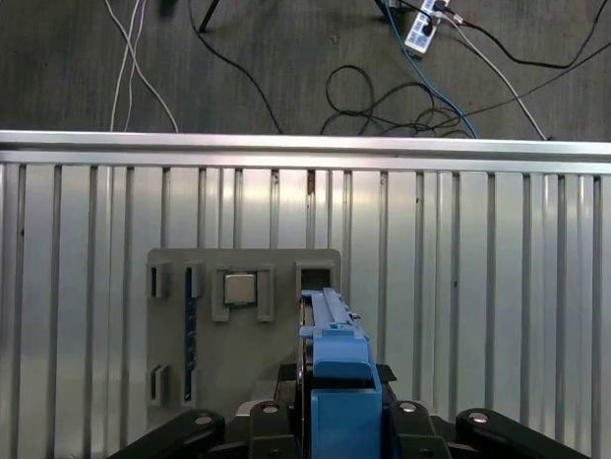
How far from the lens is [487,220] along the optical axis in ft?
1.414

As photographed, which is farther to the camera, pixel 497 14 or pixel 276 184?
pixel 497 14

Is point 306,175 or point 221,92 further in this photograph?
point 221,92

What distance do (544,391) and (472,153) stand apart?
10.84 inches

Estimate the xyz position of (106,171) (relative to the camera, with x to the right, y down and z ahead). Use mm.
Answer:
(-219, -63, 429)

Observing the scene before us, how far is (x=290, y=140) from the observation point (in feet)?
1.414

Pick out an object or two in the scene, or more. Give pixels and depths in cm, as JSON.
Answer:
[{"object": "disk", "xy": [334, 331], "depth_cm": 13.7}]

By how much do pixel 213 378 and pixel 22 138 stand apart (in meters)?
0.337

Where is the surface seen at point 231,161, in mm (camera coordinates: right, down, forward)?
(-81, -75, 431)

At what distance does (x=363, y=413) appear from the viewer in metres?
0.118

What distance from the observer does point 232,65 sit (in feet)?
4.220

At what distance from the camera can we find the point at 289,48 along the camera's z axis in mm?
1287

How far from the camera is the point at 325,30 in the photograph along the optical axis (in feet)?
4.226

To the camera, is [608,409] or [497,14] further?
[497,14]

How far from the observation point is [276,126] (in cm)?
128.1

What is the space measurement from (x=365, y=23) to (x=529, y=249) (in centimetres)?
111.2

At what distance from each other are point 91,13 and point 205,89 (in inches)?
18.21

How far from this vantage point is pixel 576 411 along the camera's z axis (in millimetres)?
425
